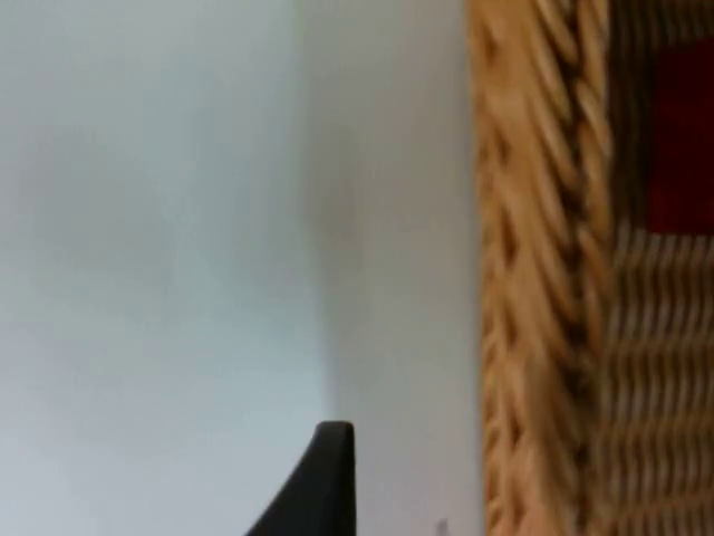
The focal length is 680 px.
Question: Where along the depth axis is the spot at <51, 187>, counting from the camera in centimetres?
Answer: 15.5 centimeters

Question: How far does the camera sit from the red cube at <683, 134> in centimetres?
Answer: 18.1 centimeters

Question: How far off is the spot at <147, 366> from whoever took this picture in centimetres?
Answer: 16.8 centimeters

Question: Can you tell how far the spot at <229, 353> is from the camera in centimetres?
Answer: 17.5 centimeters

Question: What is the distance between the camera and the spot at <291, 180> in centimetres?
Answer: 17.3 centimeters

Question: Length of the straight line joining the red cube at <683, 134> and the spot at <10, 82> in centimetres?
Answer: 16.3 centimeters

Question: Looking at this photo, what's the depth of the spot at <308, 401> in centimetres?
Answer: 18.4 centimeters

Question: In this image, is the spot at <585, 432> over 30 centimeters away from the camera? True or false?
Answer: false

